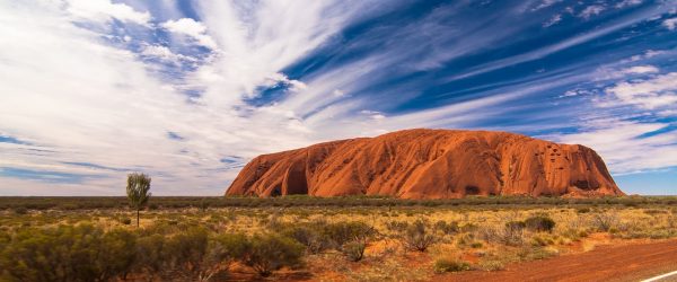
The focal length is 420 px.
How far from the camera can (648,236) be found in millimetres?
18109

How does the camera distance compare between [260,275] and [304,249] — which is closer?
[260,275]

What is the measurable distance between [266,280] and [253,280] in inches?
12.8

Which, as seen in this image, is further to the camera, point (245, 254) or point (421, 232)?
point (421, 232)

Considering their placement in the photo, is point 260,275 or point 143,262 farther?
point 260,275

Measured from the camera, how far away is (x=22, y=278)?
285 inches

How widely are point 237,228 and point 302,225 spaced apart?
9.81m

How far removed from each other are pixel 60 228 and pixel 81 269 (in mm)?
1263

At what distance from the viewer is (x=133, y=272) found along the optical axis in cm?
902

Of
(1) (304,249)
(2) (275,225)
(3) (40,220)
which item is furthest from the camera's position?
(3) (40,220)

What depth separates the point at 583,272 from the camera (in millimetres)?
9938

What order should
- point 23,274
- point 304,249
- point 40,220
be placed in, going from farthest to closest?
point 40,220 > point 304,249 > point 23,274

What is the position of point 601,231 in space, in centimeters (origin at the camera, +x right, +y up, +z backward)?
(1303, -449, -2083)

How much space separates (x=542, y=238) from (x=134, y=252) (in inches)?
590

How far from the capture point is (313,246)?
46.0 feet

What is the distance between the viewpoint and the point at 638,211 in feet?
124

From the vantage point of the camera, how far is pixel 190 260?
31.1ft

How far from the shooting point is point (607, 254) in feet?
43.1

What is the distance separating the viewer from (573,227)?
2258 centimetres

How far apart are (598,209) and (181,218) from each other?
38916 millimetres

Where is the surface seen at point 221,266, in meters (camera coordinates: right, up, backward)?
(-2.96, -3.19, -10.67)

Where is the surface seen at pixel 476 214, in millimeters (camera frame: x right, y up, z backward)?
(11796, -6307, -35938)

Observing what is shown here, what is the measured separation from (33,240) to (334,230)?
968 centimetres
